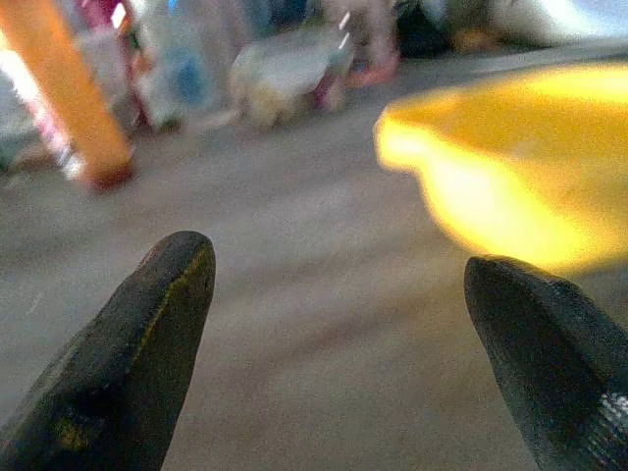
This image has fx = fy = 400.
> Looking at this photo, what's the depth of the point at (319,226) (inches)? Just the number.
8.1
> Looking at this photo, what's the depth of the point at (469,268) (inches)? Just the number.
4.0
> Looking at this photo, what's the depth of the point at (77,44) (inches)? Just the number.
12.1
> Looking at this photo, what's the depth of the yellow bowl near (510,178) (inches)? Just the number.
4.9
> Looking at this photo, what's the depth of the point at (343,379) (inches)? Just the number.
5.0
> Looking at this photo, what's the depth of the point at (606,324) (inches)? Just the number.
2.6
